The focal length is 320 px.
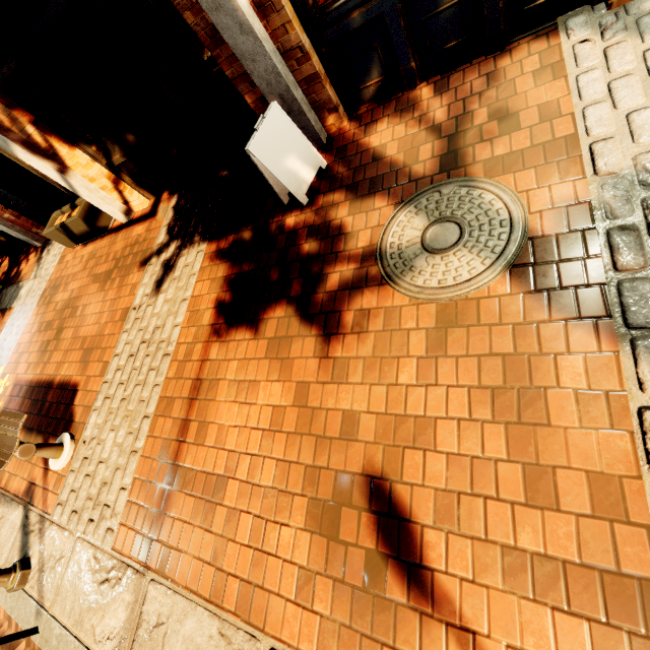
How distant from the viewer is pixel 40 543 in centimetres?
350

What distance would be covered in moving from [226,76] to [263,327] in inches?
111

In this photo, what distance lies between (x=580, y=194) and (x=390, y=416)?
1.87 metres

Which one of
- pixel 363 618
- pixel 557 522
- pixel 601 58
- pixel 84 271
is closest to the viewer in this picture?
pixel 557 522

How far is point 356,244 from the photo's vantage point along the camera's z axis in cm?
286

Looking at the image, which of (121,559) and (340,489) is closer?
(340,489)

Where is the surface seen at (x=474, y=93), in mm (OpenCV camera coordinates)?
(1311, -2022, 2844)

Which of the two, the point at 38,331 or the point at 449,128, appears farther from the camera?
the point at 38,331

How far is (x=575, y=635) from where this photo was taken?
1397 millimetres

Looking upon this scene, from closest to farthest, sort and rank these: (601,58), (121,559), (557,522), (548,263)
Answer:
(557,522) → (548,263) → (601,58) → (121,559)

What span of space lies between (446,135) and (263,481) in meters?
3.22

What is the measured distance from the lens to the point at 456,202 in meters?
2.45

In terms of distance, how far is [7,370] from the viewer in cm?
603

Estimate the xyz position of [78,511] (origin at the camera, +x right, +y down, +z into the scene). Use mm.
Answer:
(-2558, 1935, 3375)

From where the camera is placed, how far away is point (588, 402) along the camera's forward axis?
1667 mm

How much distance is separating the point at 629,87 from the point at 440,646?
3500 mm

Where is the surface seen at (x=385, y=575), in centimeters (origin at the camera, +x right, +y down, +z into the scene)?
(34, 141, 183)

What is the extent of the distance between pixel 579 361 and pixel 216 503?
268cm

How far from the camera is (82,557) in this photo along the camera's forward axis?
121 inches

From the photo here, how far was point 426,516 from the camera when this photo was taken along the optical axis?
6.00ft

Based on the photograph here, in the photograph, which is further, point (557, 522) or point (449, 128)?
point (449, 128)

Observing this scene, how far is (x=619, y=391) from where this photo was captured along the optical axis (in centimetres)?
163

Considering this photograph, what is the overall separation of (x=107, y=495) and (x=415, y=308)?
11.4 feet
